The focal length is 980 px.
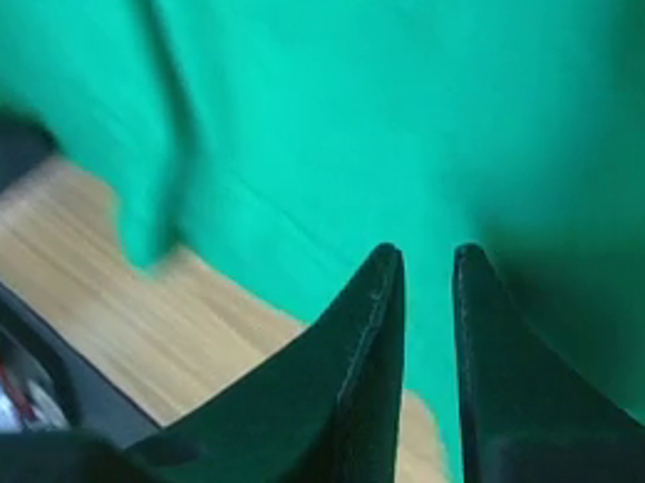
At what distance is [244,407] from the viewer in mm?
89

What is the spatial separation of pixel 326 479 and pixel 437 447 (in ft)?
0.498

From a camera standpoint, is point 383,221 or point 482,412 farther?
point 383,221

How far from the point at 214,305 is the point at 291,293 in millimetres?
58

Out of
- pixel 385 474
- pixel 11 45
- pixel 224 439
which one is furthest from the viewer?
pixel 11 45

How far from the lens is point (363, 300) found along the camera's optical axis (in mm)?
121

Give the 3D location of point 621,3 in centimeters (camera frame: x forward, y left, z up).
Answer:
(11.6, -3.7, 3.0)

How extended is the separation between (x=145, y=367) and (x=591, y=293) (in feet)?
0.844

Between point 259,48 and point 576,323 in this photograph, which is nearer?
point 576,323

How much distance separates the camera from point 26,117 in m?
0.294

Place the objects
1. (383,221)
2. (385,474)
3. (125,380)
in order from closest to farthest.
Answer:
(385,474), (383,221), (125,380)

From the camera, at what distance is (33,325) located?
0.476 meters

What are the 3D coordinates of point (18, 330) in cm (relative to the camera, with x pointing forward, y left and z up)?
(48.9, 14.1, -4.1)

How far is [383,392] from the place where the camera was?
12.2cm

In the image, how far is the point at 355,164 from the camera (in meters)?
0.183

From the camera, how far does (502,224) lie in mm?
154

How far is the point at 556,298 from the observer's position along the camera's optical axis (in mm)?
152

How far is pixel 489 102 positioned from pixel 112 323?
0.260m

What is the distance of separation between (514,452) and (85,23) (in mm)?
214

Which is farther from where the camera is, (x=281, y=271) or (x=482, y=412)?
(x=281, y=271)

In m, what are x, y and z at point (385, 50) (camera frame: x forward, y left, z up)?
(0.160, -0.010, 0.032)

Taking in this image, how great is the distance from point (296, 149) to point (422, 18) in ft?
0.189

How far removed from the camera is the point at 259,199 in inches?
8.81
